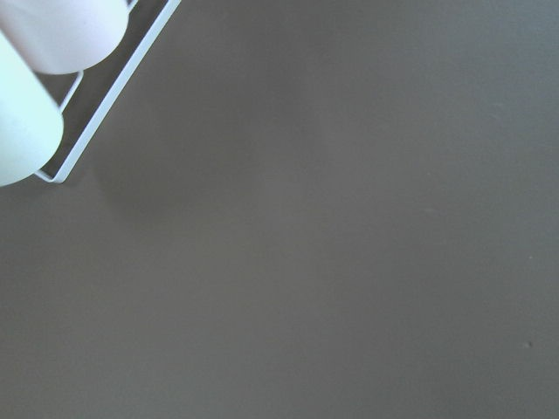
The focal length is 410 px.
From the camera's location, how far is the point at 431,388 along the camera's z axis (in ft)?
0.90

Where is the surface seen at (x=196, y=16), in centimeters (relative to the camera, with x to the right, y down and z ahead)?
(-5.6, -13.3, 27.5)

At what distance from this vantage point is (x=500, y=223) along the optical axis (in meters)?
0.27

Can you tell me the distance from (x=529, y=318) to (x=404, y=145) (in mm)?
145

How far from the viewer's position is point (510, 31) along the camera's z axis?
27.5cm

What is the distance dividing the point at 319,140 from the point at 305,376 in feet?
0.53

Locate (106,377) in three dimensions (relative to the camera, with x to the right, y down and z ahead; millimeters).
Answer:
(-120, 115, 280)

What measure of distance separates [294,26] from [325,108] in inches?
2.32

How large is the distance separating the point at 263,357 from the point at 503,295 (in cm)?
16.8

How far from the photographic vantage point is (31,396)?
0.919 feet

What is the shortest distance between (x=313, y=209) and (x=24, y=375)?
0.23 metres

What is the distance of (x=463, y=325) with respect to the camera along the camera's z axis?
0.28 m

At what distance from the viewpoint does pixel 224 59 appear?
0.27 metres

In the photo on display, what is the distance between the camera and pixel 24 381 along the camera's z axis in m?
0.28

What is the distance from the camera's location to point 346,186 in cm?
27.4

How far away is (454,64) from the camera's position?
0.27 m

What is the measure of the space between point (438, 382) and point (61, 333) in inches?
10.26

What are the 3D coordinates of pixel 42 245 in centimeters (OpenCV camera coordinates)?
(-16.3, 2.3, 27.8)
